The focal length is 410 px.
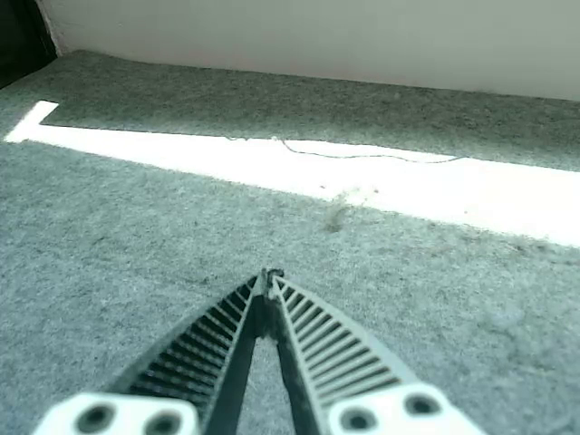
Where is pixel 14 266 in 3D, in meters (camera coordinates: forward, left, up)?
(0.274, 0.185, -0.033)

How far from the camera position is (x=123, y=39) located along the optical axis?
1.674ft

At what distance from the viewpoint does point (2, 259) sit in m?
0.280

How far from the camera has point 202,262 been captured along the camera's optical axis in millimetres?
268

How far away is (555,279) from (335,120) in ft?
0.739

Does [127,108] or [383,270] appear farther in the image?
[127,108]

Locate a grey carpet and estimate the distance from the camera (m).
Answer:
(136, 236), 0.289 m

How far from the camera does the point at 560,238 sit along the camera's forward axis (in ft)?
0.881

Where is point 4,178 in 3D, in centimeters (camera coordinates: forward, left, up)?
(34.8, 24.3, 3.3)

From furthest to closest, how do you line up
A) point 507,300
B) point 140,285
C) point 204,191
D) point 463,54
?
1. point 463,54
2. point 204,191
3. point 140,285
4. point 507,300

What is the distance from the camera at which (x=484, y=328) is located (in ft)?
0.733

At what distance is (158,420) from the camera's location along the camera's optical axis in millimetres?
69

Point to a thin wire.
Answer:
(362,156)

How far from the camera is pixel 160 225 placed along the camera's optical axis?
0.971 feet

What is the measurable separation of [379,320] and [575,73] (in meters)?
0.329

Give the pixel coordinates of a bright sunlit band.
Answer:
(426,186)

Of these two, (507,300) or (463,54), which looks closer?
(507,300)

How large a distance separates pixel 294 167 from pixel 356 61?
0.571 ft

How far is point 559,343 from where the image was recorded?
0.706 feet

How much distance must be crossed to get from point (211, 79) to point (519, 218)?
0.347 metres
